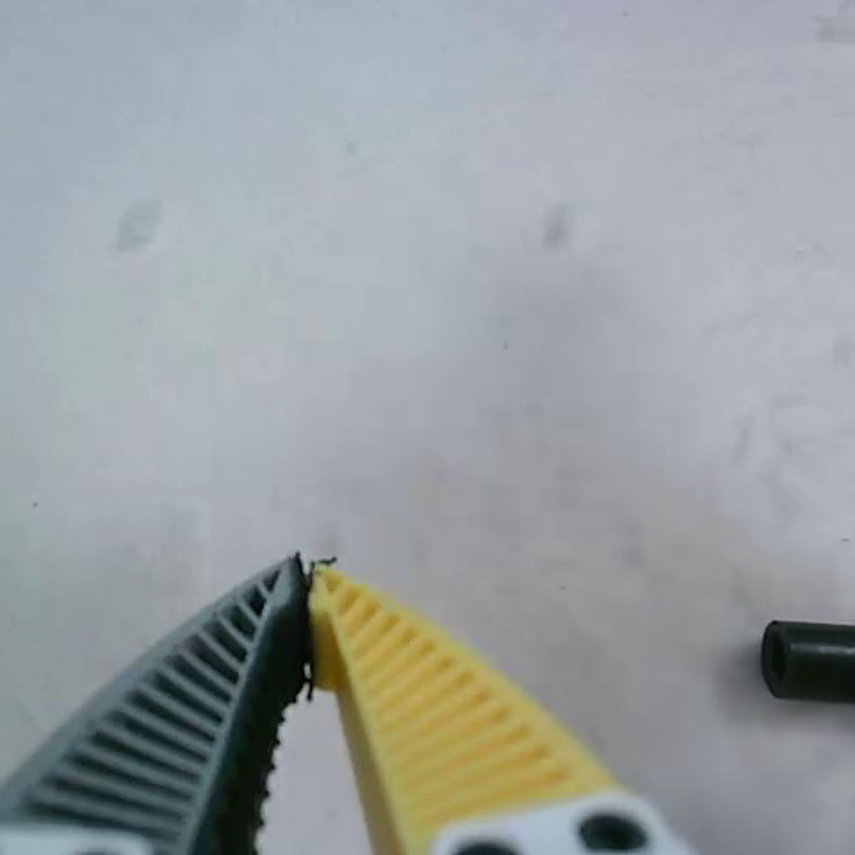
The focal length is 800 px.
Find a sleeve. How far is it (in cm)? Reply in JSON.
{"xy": [843, 663], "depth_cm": 18.3}
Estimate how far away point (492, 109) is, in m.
0.296
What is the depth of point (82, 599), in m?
0.221
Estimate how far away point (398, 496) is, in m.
0.227
